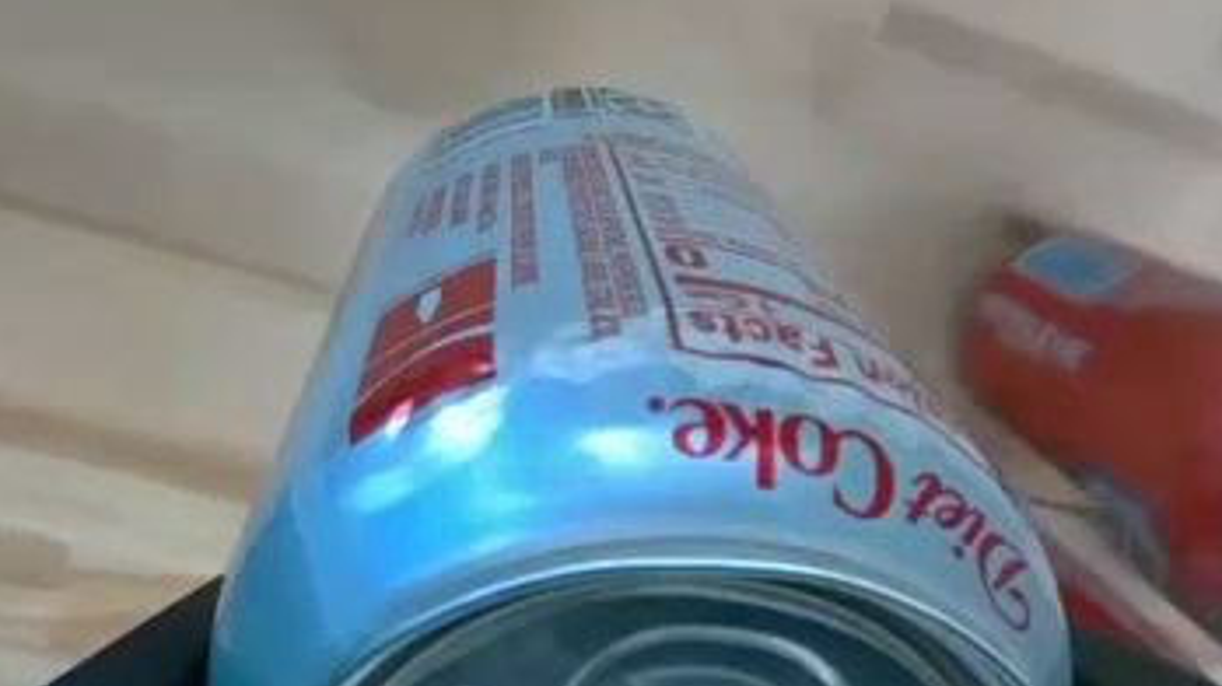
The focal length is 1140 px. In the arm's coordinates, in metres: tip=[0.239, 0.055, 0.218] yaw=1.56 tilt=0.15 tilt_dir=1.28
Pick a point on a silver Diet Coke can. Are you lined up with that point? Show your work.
Silver Diet Coke can: at (646, 680)
Where the gripper would land: (611, 628)
Offset right in the picture ≈ -0.006 m, after correcting for the viewing angle (in raw pixels, the point is right of the landing spot)
Offset up in the picture ≈ 0.018 m, after correcting for the viewing angle (in raw pixels, the point is below the landing spot)
Picture right, in the arm's axes = (cos(yaw), sin(yaw)) = (cos(1.56), sin(1.56)) = (0.011, 1.000)
Picture up, in the arm's axes = (-sin(yaw), cos(yaw)) = (-1.000, 0.011)
Move = offset right · picture right + offset up · picture up = -0.006 · (0.011, 1.000) + 0.018 · (-1.000, 0.011) = (-0.018, -0.006) m
New position = tip + move = (0.239, 0.055) + (-0.018, -0.006) = (0.221, 0.049) m
Distance to move = √((-0.018)² + (-0.006)²) = 0.019 m
Lined up (within 0.02 m)? 0.019 < 0.02, so yes
